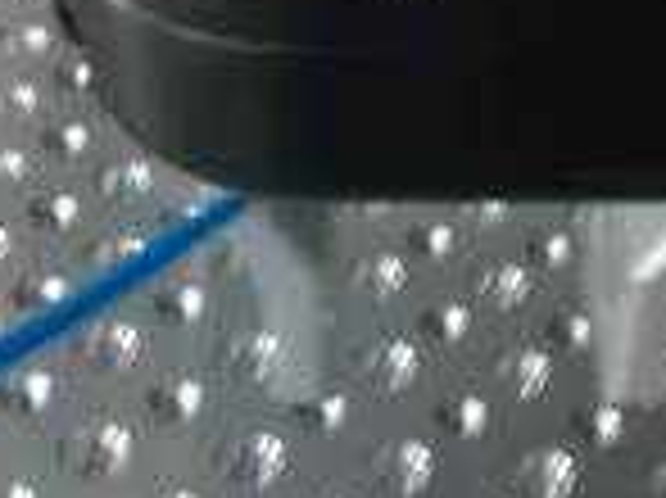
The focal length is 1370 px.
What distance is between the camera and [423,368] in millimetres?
199

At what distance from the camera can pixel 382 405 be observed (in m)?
0.192

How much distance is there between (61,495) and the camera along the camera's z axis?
0.561ft

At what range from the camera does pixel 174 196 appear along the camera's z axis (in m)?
0.222

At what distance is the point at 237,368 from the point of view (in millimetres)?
194

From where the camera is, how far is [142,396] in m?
0.187

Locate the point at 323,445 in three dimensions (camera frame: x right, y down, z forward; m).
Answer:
(-0.001, 0.027, 0.184)

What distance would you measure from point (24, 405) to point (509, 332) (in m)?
0.073

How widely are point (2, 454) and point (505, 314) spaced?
8.0 centimetres

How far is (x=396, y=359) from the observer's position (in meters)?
0.200

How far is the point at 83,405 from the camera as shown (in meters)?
0.184

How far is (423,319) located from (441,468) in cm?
3.0

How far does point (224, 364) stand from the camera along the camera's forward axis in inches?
7.63

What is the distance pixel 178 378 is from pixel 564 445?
0.055 meters

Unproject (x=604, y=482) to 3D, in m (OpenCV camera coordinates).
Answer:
(0.037, 0.032, 0.186)

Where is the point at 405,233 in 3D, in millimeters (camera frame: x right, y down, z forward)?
(12, -3, 224)
